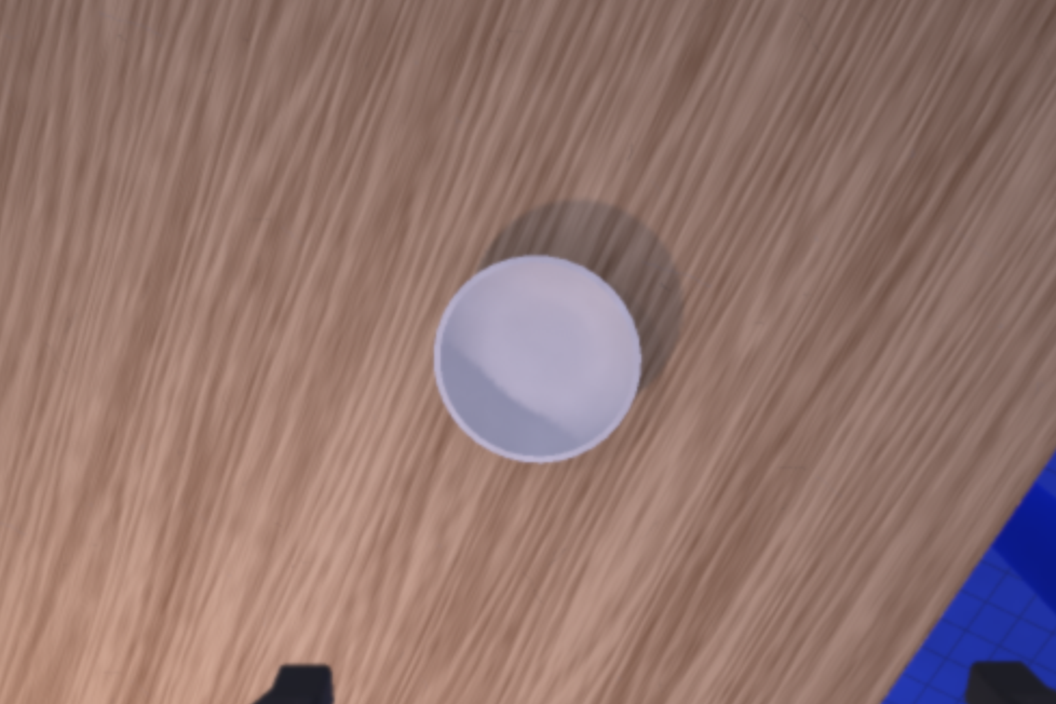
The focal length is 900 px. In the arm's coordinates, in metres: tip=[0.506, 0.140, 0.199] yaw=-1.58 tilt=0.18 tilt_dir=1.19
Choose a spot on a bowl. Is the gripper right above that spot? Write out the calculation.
Bowl: at (536, 359)
Where the gripper would land: (657, 365)
Offset right in the image ≈ -0.056 m
Offset up in the image ≈ 0.002 m
Image right, in the arm's axes = (cos(yaw), sin(yaw)) = (cos(-1.58), sin(-1.58)) = (-0.009, -1.000)
Image up, in the arm's axes = (-sin(yaw), cos(yaw)) = (1.000, -0.009)
Move = offset right · image right + offset up · image up = -0.056 · (-0.009, -1.000) + 0.002 · (1.000, -0.009) = (0.003, 0.056) m
Goal = tip + move = (0.506, 0.140) + (0.003, 0.056) = (0.509, 0.196) m
Distance to move = √(0.003² + 0.056²) = 0.056 m
Lined up (within 0.02 m)? 0.056 ≥ 0.02, so no
